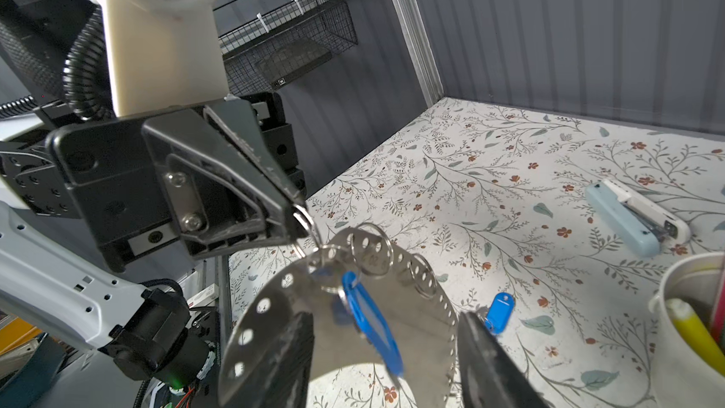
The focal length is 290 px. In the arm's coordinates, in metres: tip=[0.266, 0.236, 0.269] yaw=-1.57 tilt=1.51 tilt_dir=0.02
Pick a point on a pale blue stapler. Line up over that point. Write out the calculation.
Pale blue stapler: at (639, 220)
Where the gripper would land: below the image
Offset right in the image ~ 0.230 m
Offset up in the image ~ 0.192 m
Image right, in the arm's axes = (cos(yaw), sin(yaw)) = (cos(-1.57), sin(-1.57)) = (0.001, -1.000)
Image up, in the arm's axes = (-sin(yaw), cos(yaw)) = (1.000, 0.001)
Move = offset right * image right + offset up * image up = 0.230 * (0.001, -1.000) + 0.192 * (1.000, 0.001) = (0.192, -0.230) m
Target = tip + move = (0.266, 0.236) + (0.192, -0.230) = (0.458, 0.006) m
Distance to move = sqrt(0.192**2 + (-0.230)**2) = 0.300 m
Lined up before moving (within 0.02 m)? 0.300 >= 0.02, so no
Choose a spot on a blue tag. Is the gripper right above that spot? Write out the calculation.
Blue tag: at (500, 310)
Where the gripper would land: below the image
Offset right in the image ~ 0.051 m
Offset up in the image ~ 0.149 m
Image right, in the arm's axes = (cos(yaw), sin(yaw)) = (cos(-1.57), sin(-1.57)) = (0.001, -1.000)
Image up, in the arm's axes = (-sin(yaw), cos(yaw)) = (1.000, 0.001)
Move = offset right * image right + offset up * image up = 0.051 * (0.001, -1.000) + 0.149 * (1.000, 0.001) = (0.149, -0.051) m
Target = tip + move = (0.266, 0.236) + (0.149, -0.051) = (0.415, 0.185) m
Distance to move = sqrt(0.149**2 + (-0.051)**2) = 0.157 m
Lined up (within 0.02 m)? 0.157 >= 0.02, so no
